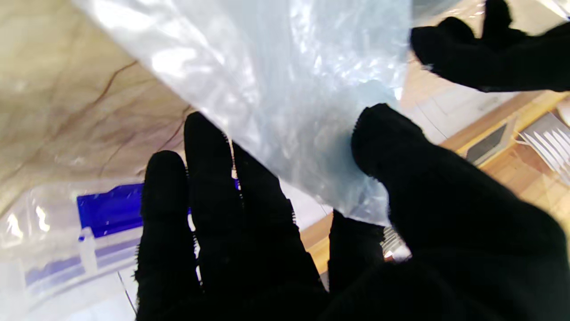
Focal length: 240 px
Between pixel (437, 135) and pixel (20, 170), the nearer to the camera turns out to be pixel (20, 170).
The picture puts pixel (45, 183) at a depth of 15.1 cm.
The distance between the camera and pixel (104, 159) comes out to 16.2 cm.
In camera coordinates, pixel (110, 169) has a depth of 17.6 cm.
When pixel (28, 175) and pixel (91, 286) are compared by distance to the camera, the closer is pixel (28, 175).
